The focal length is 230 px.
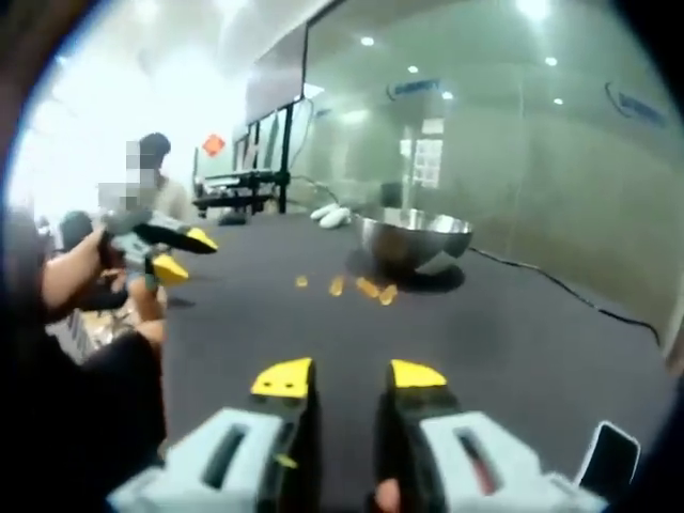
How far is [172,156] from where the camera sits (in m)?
2.562

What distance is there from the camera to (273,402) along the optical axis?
0.065 metres

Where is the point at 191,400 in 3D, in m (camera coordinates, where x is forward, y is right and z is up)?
(0.106, -0.114, -0.102)

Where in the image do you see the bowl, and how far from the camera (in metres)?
[412, 239], 0.258 metres

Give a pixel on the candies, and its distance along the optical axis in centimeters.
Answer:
(361, 286), 30.3 centimeters

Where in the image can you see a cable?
(559, 282)

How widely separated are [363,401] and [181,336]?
7.05 inches

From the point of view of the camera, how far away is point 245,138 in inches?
44.66

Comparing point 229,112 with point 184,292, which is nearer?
point 184,292

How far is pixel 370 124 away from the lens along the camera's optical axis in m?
0.826

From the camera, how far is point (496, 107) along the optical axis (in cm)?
42.7

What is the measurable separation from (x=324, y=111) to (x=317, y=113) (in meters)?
0.072

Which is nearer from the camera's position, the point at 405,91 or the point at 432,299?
the point at 432,299

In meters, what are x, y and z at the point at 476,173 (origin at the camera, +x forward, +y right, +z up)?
(0.545, 0.361, 0.244)

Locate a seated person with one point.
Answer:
(150,182)

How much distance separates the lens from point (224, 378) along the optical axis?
0.440 ft

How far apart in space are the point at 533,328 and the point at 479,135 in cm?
54.9

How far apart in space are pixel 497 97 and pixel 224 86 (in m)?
4.107

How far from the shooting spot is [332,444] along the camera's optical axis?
101mm

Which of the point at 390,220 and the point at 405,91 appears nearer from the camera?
the point at 390,220

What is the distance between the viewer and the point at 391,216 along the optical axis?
0.423m
